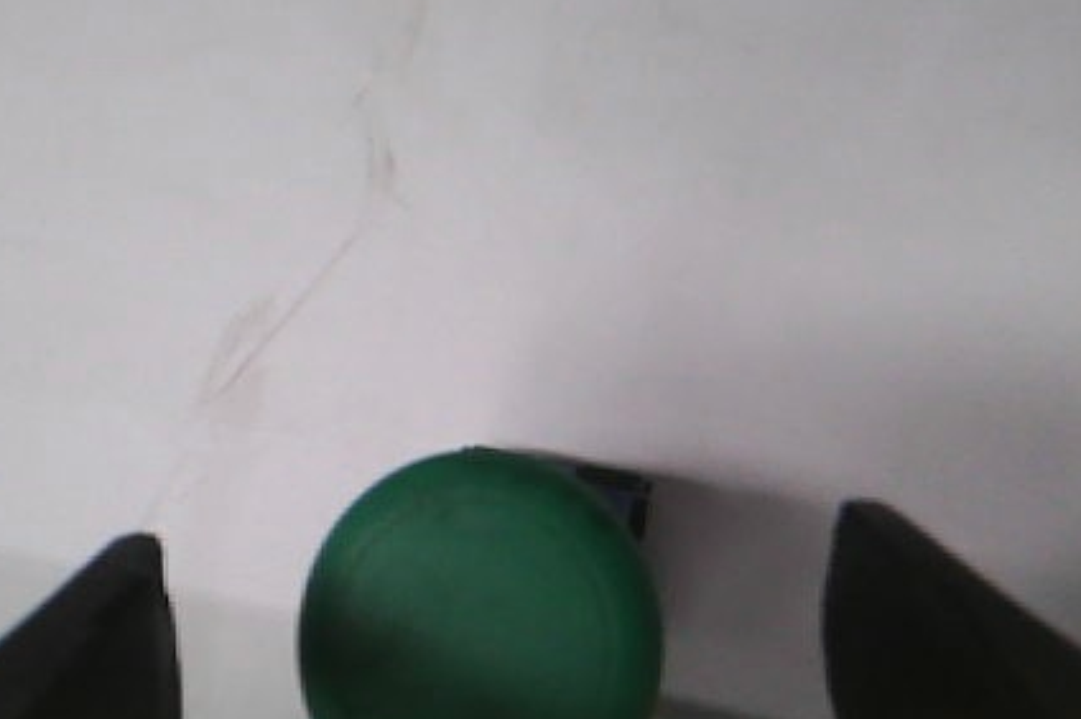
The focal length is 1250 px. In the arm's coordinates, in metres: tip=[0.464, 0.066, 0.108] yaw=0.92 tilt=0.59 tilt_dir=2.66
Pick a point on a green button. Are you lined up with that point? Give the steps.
Green button: at (480, 605)
Going straight down, the gripper lands at: (534, 609)
Error right in the image ≈ -0.006 m
Error up in the image ≈ 0.000 m
Image right, in the arm's axes = (cos(yaw), sin(yaw)) = (cos(0.92), sin(0.92)) = (0.606, 0.796)
Image up, in the arm's axes = (-sin(yaw), cos(yaw)) = (-0.796, 0.606)
Move = error right · image right + error up · image up = -0.006 · (0.606, 0.796) + 0.000 · (-0.796, 0.606) = (-0.004, -0.005) m
Goal = tip + move = (0.464, 0.066) + (-0.004, -0.005) = (0.460, 0.061) m
Distance to move = √((-0.004)² + (-0.005)²) = 0.006 m
Lined up (within 0.02 m)? 0.006 < 0.02, so yes
